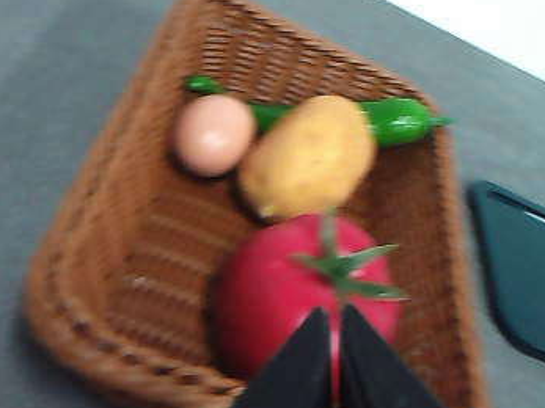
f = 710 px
- Sorting the image centre and the brown wicker basket at (121, 251) by x descending, which comes first, the object or the centre?
= the centre
- Suppose the image is rotated 180 degrees. Which of the round glossy red tomato at (294, 305) or the orange-brown fruit at (310, 157) would end up nearer the bottom edge?
= the orange-brown fruit
